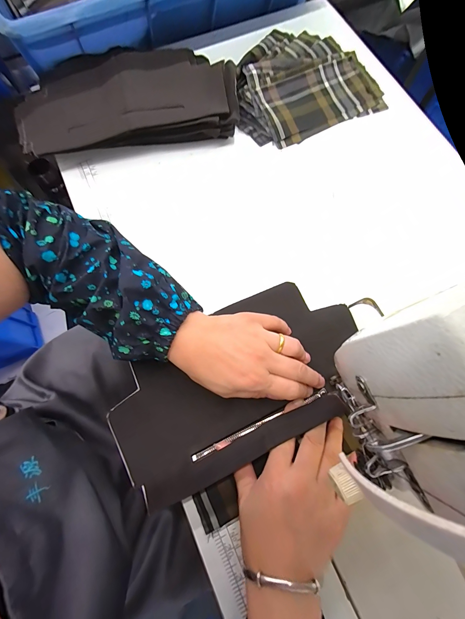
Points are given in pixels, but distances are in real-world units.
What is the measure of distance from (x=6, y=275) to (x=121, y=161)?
0.233 m

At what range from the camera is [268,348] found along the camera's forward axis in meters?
0.249

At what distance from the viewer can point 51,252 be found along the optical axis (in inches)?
9.57

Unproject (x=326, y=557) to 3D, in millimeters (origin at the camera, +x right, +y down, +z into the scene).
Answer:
(76, 201, 208)

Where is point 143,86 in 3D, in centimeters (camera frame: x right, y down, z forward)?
(-12.9, -32.4, 37.1)

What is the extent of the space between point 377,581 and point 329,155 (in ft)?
1.732

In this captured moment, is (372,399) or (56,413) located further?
(56,413)

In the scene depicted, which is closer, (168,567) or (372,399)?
(372,399)

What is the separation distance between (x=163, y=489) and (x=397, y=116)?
1.958 feet

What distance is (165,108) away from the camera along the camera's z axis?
1.181 feet

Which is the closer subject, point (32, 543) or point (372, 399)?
point (372, 399)

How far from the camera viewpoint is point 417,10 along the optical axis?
2.684 ft

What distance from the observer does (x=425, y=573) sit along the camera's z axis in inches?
9.65

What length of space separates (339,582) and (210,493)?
5.58 inches

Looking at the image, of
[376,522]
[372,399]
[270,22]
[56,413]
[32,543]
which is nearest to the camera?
[372,399]

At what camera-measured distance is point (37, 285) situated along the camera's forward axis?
0.257 meters

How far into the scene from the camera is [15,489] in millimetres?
211

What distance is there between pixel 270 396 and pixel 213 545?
15.1cm

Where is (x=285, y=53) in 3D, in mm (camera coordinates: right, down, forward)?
(81, -390, 391)

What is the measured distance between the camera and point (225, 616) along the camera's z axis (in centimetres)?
23.5

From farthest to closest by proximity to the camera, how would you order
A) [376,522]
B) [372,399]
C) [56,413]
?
[56,413]
[376,522]
[372,399]

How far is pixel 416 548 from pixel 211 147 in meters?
0.534

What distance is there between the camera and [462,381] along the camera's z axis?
0.089 meters
